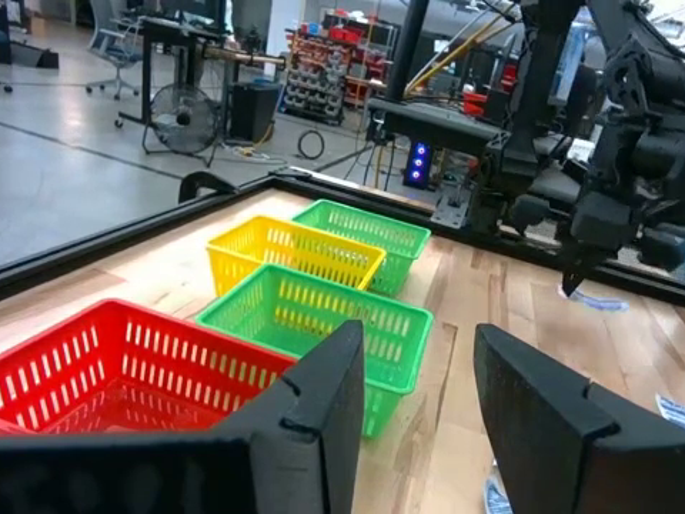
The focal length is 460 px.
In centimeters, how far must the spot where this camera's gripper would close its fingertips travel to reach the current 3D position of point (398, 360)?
29.8

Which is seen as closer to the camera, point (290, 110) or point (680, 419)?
point (680, 419)

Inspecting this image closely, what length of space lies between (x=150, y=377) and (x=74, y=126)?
3778 millimetres

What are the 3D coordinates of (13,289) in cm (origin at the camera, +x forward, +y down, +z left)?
(42.7, 2.8, 28.7)

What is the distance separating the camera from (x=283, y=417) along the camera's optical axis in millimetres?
63

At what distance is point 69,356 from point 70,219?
220.4 cm

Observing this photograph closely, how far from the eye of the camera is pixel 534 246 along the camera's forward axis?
72.1 cm

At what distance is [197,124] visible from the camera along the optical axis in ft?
11.18

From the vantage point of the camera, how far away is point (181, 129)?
3422mm

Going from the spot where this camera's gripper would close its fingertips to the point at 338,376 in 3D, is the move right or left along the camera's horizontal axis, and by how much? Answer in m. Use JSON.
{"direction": "left", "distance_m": 0.020}

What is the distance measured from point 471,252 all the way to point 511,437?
0.65 metres

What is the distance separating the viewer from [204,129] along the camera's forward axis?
134.44 inches

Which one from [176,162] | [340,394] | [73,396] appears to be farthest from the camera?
[176,162]

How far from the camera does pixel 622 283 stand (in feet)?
2.24

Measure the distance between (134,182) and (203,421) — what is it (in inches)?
108.27

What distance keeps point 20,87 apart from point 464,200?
451.7cm

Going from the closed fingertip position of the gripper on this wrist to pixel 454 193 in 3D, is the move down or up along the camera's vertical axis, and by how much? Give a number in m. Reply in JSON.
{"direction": "up", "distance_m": 0.131}

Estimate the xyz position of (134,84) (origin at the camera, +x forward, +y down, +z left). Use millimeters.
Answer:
(4308, -1542, 1850)

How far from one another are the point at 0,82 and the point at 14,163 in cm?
172.1

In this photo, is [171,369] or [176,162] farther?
[176,162]

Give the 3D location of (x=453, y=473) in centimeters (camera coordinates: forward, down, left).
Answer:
(31.6, 15.2, -7.8)

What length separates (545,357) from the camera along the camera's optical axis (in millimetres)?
82

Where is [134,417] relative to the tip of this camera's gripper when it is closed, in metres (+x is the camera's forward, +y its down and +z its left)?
(0.212, 0.088, 0.158)

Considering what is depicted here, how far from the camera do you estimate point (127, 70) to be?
172.76 inches

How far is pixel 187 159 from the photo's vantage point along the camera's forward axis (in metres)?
3.31

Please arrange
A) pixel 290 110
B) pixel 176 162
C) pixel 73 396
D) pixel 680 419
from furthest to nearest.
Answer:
1. pixel 290 110
2. pixel 176 162
3. pixel 680 419
4. pixel 73 396

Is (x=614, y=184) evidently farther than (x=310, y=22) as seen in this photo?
No
